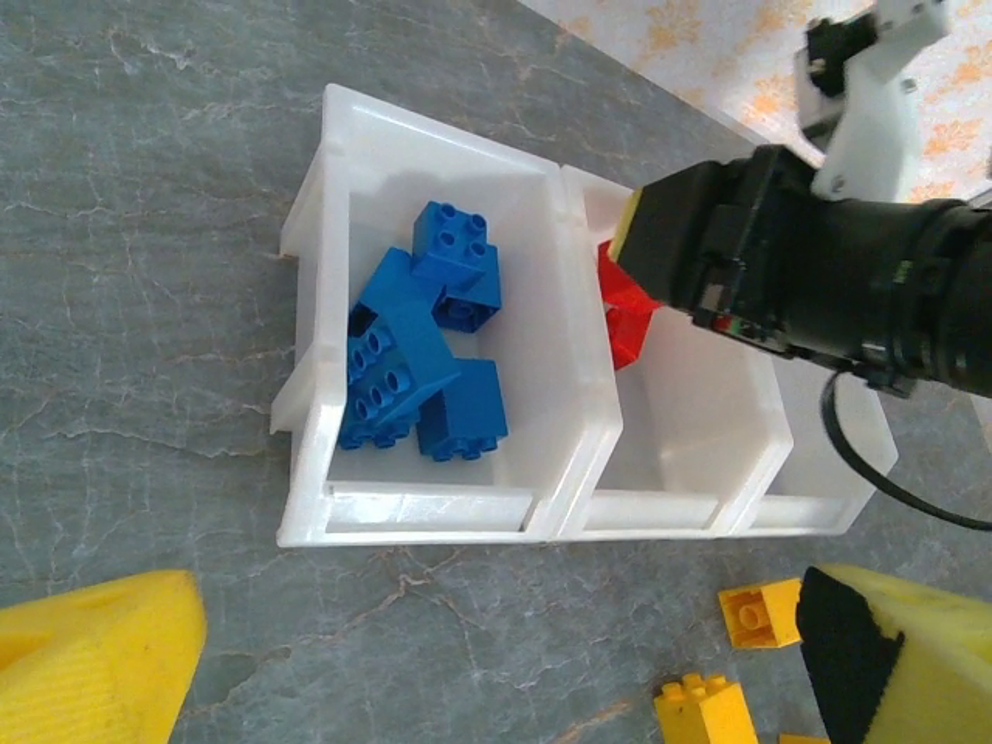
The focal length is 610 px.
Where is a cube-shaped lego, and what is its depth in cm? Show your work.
Location: (450, 236)
Edge pixels: (445, 287), (453, 207)
Size in pixels = √((453 - 445)² + (287 - 207)²) = 80 px
Physical size ≈ 3.8 cm
Depth = focal length · physical size / size in pixels = 610 · 3.8 / 80 = 29.0 cm
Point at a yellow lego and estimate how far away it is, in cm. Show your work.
Location: (701, 712)
Edge pixels: (656, 709), (747, 709)
Size in pixels = 747 - 656 = 91 px
Physical size ≈ 4.4 cm
Depth = focal length · physical size / size in pixels = 610 · 4.4 / 91 = 29.5 cm
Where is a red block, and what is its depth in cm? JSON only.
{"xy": [622, 293], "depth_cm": 35.3}
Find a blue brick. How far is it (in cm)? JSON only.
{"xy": [462, 422], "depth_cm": 27.6}
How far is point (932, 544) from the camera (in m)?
0.511
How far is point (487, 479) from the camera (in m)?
0.306
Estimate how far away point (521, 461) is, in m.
0.287
